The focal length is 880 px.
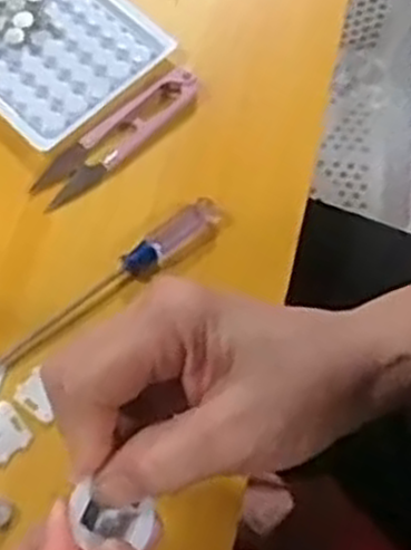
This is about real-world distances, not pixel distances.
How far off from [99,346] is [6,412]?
0.104 m

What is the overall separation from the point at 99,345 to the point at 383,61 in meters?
0.768

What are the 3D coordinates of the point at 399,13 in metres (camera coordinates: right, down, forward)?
(0.209, -0.280, 0.937)

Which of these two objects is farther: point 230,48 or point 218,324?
point 230,48

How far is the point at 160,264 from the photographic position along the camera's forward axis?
0.425 m

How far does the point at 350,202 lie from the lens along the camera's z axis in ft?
3.015

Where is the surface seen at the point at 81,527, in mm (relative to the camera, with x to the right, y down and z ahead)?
(-44, 89, 324)

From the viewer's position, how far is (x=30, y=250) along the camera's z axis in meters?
0.425

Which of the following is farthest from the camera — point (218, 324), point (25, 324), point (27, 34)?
point (27, 34)

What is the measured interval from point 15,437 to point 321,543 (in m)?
0.449

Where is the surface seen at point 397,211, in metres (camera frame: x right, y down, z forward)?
(0.199, -0.067, 0.929)

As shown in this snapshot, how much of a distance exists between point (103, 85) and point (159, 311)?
0.193 m

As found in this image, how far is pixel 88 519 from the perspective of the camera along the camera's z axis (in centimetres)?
33.0

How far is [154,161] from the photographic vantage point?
44.4 centimetres

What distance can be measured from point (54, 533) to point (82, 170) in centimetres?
18.7

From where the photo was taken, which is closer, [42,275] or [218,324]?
[218,324]

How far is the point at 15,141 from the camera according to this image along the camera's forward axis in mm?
442

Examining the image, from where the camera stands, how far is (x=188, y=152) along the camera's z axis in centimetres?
44.9

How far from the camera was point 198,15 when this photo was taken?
480 millimetres

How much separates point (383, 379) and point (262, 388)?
0.158ft

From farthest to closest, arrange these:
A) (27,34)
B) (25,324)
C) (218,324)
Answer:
1. (27,34)
2. (25,324)
3. (218,324)

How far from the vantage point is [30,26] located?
18.16 inches
